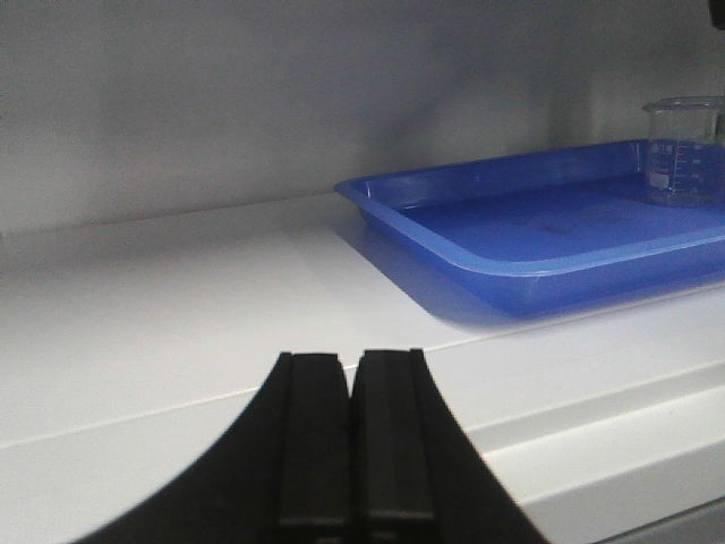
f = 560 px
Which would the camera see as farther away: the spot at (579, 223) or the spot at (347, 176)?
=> spot at (347, 176)
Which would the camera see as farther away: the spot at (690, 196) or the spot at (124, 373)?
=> spot at (690, 196)
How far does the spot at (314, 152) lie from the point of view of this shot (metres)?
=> 0.579
